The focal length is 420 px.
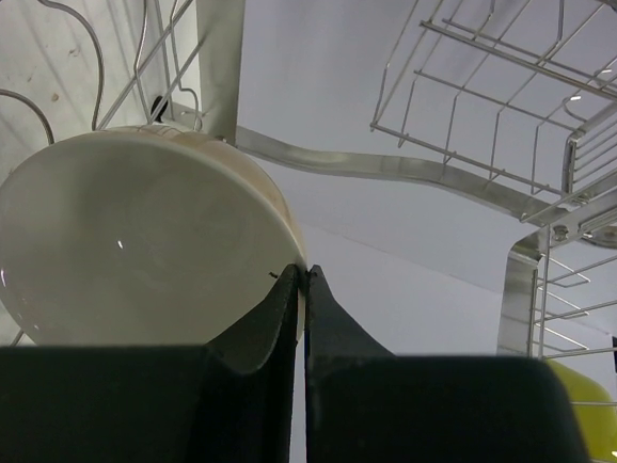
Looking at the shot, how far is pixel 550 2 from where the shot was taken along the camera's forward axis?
0.917 feet

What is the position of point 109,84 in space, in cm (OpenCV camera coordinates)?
(-13.1, -9.6, 27.5)

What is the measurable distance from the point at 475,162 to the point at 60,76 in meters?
0.29

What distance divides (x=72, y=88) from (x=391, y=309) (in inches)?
27.87

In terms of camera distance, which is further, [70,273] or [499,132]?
[499,132]

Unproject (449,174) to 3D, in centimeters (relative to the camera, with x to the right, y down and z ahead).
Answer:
(11.7, -4.7, 34.0)

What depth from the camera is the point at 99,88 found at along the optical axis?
0.874 ft

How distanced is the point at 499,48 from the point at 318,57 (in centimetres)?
20.0

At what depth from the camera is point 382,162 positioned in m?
0.35

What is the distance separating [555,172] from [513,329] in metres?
0.17

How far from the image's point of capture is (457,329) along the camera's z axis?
84.7 centimetres

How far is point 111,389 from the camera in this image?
0.108ft

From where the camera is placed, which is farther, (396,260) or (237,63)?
(396,260)

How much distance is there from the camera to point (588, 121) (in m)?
0.35

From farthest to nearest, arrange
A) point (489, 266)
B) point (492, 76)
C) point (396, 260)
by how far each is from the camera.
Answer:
point (396, 260)
point (489, 266)
point (492, 76)

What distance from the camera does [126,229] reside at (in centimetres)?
19.3

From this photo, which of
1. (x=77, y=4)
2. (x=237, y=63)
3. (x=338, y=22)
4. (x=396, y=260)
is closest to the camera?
(x=77, y=4)

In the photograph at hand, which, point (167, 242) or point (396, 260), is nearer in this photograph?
point (167, 242)

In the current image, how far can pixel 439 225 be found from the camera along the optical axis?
0.71 meters

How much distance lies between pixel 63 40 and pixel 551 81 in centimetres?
35.2

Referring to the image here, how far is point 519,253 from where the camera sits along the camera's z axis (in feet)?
1.21

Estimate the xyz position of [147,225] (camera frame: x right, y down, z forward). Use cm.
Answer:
(-7.4, -0.3, 19.5)

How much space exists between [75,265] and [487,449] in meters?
0.19
